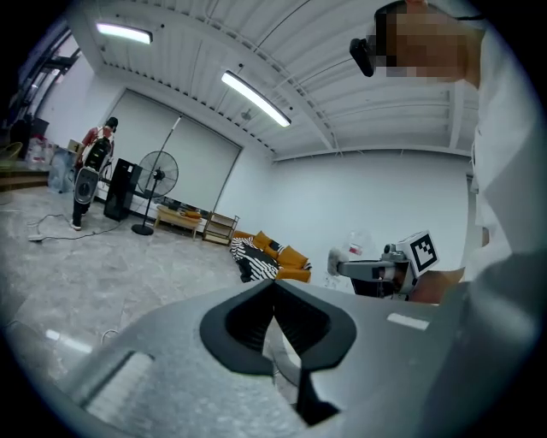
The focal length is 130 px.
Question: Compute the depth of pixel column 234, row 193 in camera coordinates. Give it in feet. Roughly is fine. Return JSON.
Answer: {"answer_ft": 12}

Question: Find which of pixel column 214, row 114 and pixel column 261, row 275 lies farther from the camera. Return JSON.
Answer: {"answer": "pixel column 214, row 114"}

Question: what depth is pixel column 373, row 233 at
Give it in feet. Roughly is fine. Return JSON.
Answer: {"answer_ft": 5}

